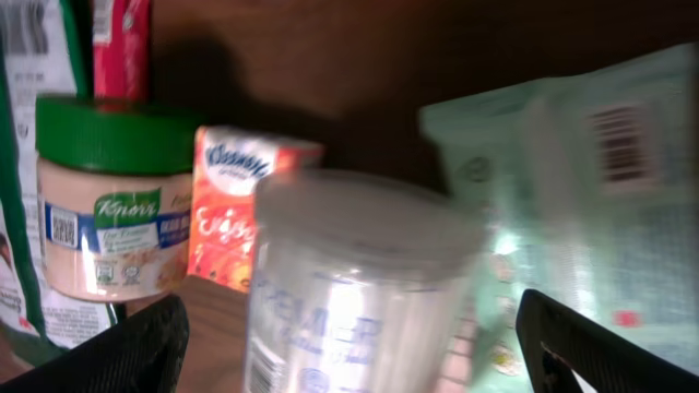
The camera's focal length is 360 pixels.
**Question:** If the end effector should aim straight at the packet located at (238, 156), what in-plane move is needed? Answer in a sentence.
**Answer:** The lateral and vertical move bringing the gripper in line with the packet located at (238, 156) is 4.6 centimeters left and 2.3 centimeters up.

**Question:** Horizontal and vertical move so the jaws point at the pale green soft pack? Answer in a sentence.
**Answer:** The horizontal and vertical correction to target the pale green soft pack is 7.3 centimeters right and 3.3 centimeters up.

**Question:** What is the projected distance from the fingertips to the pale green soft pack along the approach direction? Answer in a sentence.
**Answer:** The approach-axis offset between the TCP and the pale green soft pack is 3.8 centimeters.

